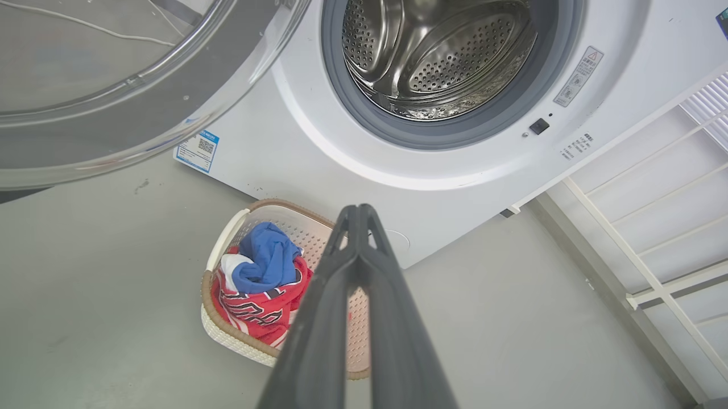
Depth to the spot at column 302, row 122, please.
roughly 48.0 centimetres

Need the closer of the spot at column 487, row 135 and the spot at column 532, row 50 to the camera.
the spot at column 532, row 50

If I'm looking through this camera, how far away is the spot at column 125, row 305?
roughly 41.5 centimetres

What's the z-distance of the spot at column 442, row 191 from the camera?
roughly 54.0 centimetres

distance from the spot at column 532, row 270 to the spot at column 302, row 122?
roughly 121.4 centimetres

